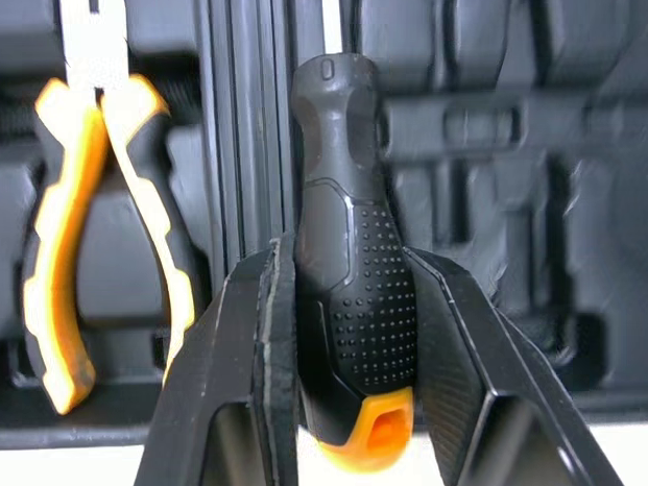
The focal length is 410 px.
depth to the black screwdriver near [354, 293]: 3 inches
camera-to-spot at [460, 68] distance: 5 inches
camera-to-spot at [579, 194] distance: 5 inches
the spot at [99, 137] depth value: 5 inches
the spot at [121, 287] / the black screwdriver near [354, 293] distance: 3 inches
sensor-to-spot at [190, 223] distance: 5 inches
the spot at [71, 226] distance from lens: 5 inches
